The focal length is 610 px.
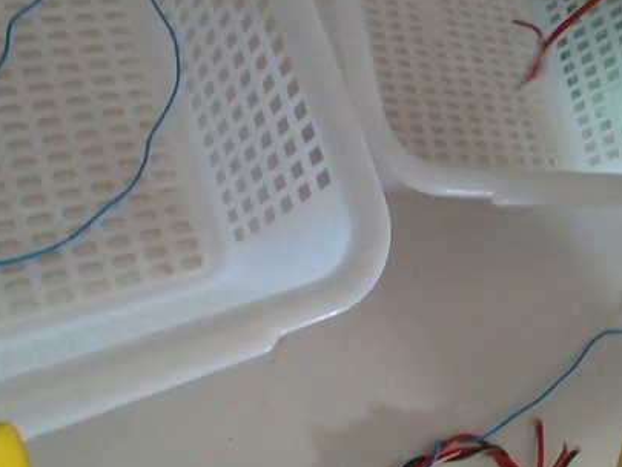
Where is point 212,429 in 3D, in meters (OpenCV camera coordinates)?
(-0.047, 0.093, 0.288)

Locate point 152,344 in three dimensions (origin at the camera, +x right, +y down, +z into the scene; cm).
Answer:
(-5.0, 3.5, 19.0)

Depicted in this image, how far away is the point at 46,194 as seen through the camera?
28.4cm

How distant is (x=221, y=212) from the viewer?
12.03 inches

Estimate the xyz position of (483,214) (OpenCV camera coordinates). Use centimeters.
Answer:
(11.1, -1.2, 39.1)

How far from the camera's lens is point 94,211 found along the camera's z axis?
0.290 metres

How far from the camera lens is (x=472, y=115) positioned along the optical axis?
404mm

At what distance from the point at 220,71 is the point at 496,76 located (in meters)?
0.223

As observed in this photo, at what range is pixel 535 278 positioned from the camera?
39.3 centimetres

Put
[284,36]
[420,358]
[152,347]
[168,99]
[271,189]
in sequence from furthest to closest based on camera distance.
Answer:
[420,358]
[168,99]
[271,189]
[284,36]
[152,347]

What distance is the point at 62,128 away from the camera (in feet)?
0.969

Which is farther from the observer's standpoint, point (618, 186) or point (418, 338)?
point (418, 338)

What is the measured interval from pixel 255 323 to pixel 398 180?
8.8 centimetres

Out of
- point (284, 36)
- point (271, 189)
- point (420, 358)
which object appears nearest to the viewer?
point (284, 36)

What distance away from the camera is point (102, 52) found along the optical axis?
1.030 ft

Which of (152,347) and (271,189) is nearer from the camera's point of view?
(152,347)

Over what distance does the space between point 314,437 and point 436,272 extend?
12.3 centimetres

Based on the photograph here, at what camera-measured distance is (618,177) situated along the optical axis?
298 millimetres

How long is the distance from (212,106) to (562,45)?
0.282 m

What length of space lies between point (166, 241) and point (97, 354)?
0.120m

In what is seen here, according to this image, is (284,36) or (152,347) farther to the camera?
(284,36)

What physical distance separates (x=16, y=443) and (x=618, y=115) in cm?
41.7

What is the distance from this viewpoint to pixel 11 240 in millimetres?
272
